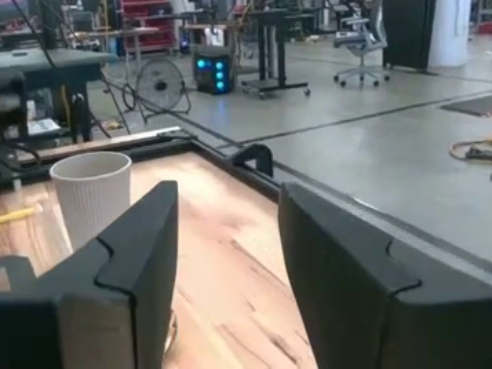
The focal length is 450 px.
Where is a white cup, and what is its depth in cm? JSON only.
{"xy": [80, 201], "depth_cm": 42.8}
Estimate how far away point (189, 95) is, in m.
5.076
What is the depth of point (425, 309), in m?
0.052
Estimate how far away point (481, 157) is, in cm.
285.3
